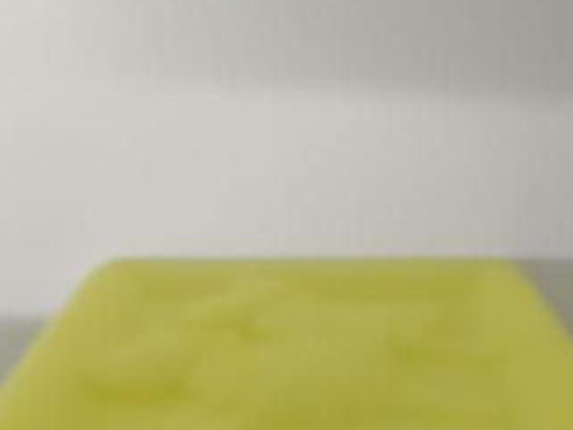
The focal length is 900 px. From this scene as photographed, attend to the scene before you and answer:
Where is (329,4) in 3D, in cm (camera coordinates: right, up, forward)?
(0.5, 2.5, 10.9)

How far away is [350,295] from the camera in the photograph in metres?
0.100

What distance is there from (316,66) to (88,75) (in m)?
0.028

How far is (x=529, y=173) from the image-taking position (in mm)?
112

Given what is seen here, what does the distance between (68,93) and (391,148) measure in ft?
0.131

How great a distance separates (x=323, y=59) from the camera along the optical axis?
110 mm

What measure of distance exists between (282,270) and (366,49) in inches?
1.13

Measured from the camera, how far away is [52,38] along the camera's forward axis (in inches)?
4.34

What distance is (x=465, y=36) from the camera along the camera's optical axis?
109mm

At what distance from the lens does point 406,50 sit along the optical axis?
11.0 centimetres

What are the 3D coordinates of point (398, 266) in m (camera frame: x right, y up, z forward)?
(0.014, -0.007, 0.113)

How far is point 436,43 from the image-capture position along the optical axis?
109 mm

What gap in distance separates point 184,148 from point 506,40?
0.135 feet

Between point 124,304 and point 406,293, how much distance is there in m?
0.031

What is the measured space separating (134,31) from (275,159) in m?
0.023

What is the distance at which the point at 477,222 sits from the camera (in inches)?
4.49

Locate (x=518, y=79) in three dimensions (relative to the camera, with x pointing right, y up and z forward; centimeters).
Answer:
(2.8, 1.6, 11.0)

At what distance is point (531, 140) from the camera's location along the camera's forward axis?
0.112 m
